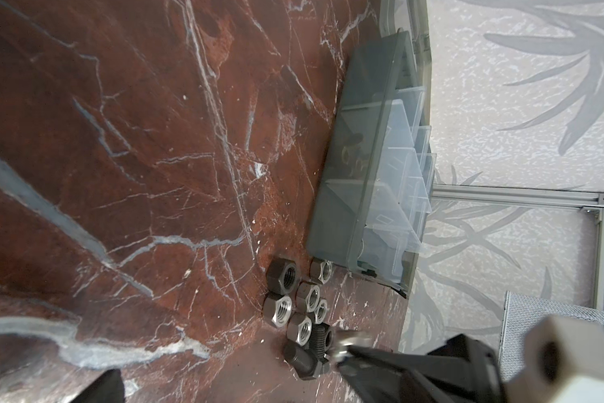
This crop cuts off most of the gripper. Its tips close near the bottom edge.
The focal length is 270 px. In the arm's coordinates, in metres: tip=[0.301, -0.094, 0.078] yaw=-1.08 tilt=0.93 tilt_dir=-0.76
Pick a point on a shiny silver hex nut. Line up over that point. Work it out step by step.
Shiny silver hex nut: pixel (307, 296)
Spot straight below the gripper: (150, 321)
Offset right in the image ~ 0.140 m
Offset up in the image ~ -0.035 m, after correcting for the viewing angle (in raw pixels, the point is above the landing spot)
Image right, in the arm's axes = (cos(yaw), sin(yaw)) = (cos(-1.08), sin(-1.08)) = (0.471, -0.882)
Image up, in the arm's axes = (-sin(yaw), cos(yaw)) = (0.882, 0.471)
Move = offset right * image right + offset up * image up = 0.140 * (0.471, -0.882) + (-0.035) * (0.882, 0.471) = (0.035, -0.140) m
Target = tip + move = (0.301, -0.094) + (0.035, -0.140) = (0.336, -0.234) m
Distance to move = sqrt(0.035**2 + (-0.140)**2) = 0.144 m
Lined up before moving (within 0.02 m)? 0.144 >= 0.02, so no
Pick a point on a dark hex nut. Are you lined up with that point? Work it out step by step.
Dark hex nut: pixel (282, 274)
Spot straight below the gripper: (150, 321)
Offset right in the image ~ 0.096 m
Offset up in the image ~ -0.003 m
Image right, in the arm's axes = (cos(yaw), sin(yaw)) = (cos(-1.08), sin(-1.08)) = (0.471, -0.882)
Image up, in the arm's axes = (-sin(yaw), cos(yaw)) = (0.882, 0.471)
Move = offset right * image right + offset up * image up = 0.096 * (0.471, -0.882) + (-0.003) * (0.882, 0.471) = (0.043, -0.086) m
Target = tip + move = (0.301, -0.094) + (0.043, -0.086) = (0.344, -0.180) m
Distance to move = sqrt(0.043**2 + (-0.086)**2) = 0.096 m
Lined up (within 0.02 m)? 0.096 >= 0.02, so no
